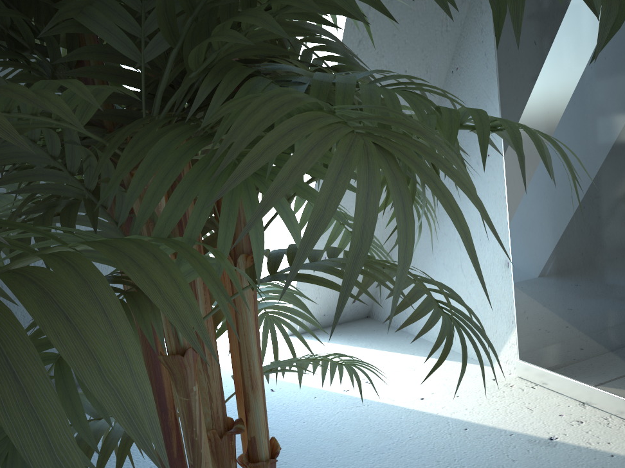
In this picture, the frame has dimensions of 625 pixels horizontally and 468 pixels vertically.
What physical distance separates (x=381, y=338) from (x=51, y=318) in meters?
2.34

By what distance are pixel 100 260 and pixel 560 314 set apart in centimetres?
156

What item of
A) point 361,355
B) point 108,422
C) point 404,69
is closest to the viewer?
point 108,422

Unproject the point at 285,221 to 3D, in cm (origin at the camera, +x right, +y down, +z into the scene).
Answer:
(-2, -1, 38)

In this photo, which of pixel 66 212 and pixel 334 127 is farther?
pixel 66 212

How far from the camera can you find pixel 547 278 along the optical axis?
1.71 meters

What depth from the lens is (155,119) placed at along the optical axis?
0.44 meters

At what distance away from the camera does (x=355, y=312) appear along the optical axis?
2.75 metres

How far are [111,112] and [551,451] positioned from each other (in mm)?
1356

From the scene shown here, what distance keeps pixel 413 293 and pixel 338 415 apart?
1.16 meters

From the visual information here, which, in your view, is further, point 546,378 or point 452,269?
point 452,269

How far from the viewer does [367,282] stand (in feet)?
2.26

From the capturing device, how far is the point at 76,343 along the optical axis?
0.19 m

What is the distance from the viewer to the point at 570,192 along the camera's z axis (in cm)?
159

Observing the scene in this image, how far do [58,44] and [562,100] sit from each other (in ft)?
4.65

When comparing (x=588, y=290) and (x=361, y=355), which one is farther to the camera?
(x=361, y=355)

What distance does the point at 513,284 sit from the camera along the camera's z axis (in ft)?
6.07

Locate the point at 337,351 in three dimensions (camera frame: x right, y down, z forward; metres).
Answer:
(0.10, 0.49, 2.35)

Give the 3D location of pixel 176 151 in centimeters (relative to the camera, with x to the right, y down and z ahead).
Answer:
(-9, -6, 38)

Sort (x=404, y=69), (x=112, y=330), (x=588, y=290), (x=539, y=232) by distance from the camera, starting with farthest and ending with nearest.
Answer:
(x=404, y=69)
(x=539, y=232)
(x=588, y=290)
(x=112, y=330)

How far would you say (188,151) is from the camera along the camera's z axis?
38cm

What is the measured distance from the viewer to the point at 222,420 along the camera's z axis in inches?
23.0

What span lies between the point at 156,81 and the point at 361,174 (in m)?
0.36
